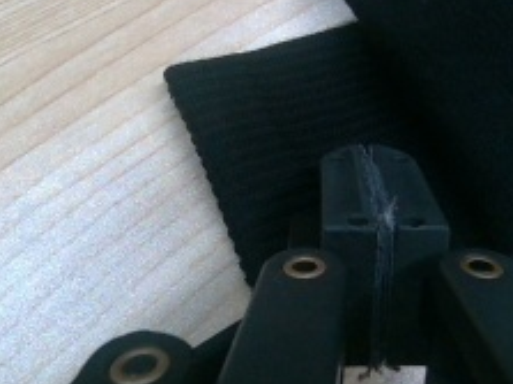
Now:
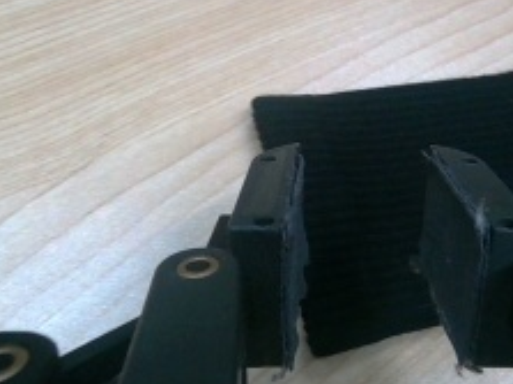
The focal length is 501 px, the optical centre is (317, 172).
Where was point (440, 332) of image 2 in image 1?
hidden
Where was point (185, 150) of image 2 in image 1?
out of view
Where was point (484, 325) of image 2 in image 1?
on the gripper
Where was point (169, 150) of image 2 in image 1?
out of view
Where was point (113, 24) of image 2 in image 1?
out of view
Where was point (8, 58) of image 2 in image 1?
out of view
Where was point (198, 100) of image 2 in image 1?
out of view
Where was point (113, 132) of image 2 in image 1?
out of view
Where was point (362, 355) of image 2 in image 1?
hidden
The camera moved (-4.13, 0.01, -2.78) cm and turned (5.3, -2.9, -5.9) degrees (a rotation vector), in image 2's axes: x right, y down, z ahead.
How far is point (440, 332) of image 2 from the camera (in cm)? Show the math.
In image 1: hidden, so can't triangulate
Depth ≈ 12.7 cm
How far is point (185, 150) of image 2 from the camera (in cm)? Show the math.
In image 1: out of view, so can't triangulate
Depth ≈ 14.9 cm
